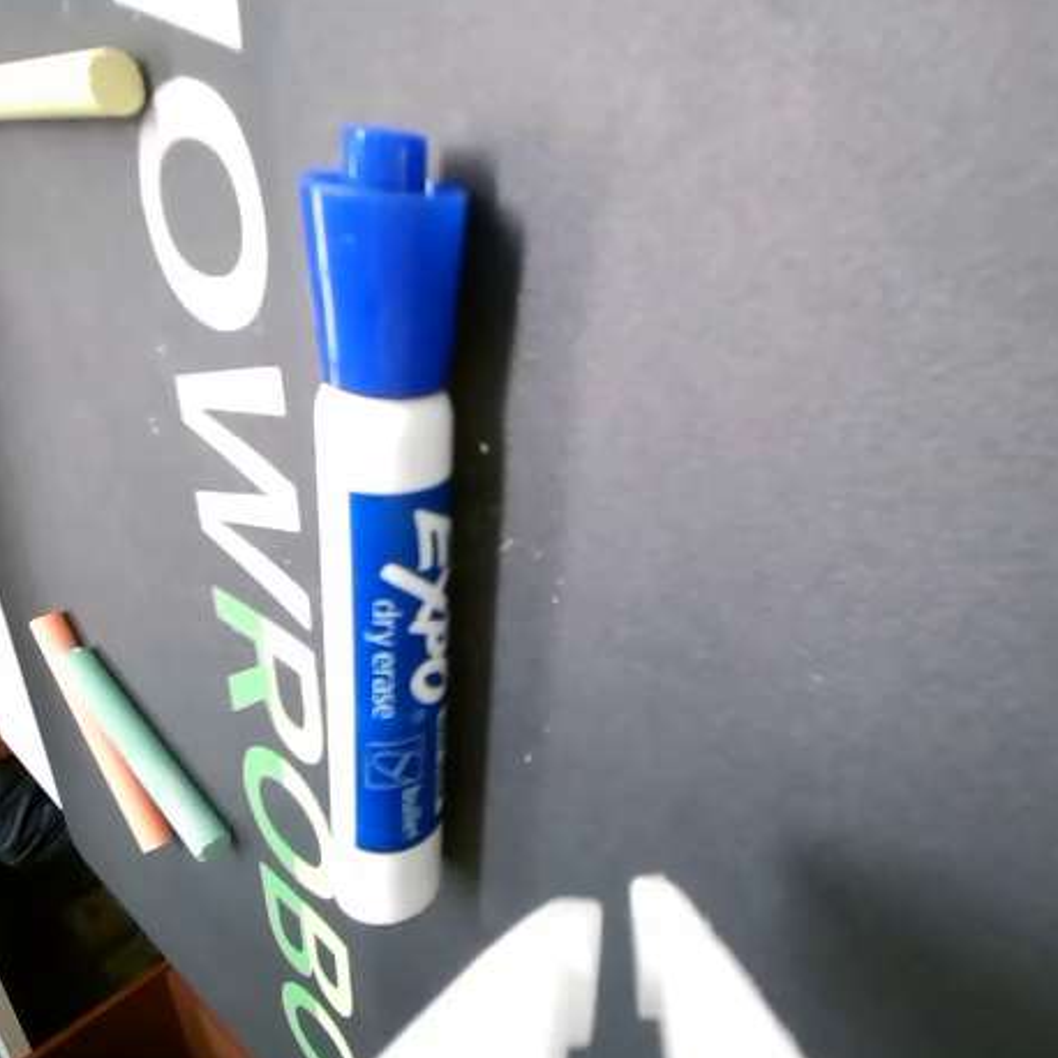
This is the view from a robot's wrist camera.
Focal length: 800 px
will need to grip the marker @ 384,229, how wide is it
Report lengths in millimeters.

About 16 millimeters.

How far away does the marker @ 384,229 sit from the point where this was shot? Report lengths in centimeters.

8.3 centimeters.

